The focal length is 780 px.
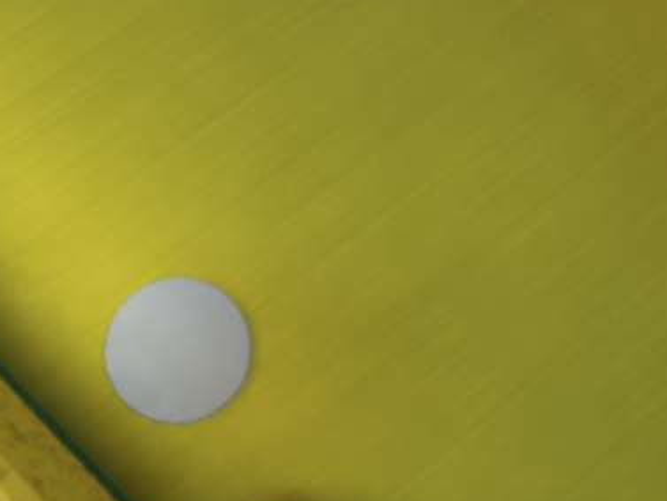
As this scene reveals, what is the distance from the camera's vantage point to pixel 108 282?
133 mm

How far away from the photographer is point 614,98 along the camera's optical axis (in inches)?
5.79

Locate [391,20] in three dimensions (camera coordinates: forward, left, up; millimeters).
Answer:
(146, -11, 43)

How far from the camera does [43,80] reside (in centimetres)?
13.8

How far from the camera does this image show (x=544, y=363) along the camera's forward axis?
0.450ft

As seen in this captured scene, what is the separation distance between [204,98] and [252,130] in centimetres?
1.1

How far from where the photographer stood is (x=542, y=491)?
0.133m

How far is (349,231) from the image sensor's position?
0.138 metres

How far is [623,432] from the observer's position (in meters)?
0.136

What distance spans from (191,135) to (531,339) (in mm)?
70

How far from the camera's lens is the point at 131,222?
0.443 ft

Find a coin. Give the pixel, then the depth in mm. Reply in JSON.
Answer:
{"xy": [177, 349], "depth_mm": 130}

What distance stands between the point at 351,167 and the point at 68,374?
0.061 metres

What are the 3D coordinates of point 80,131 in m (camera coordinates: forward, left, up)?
(0.137, 0.045, 0.021)
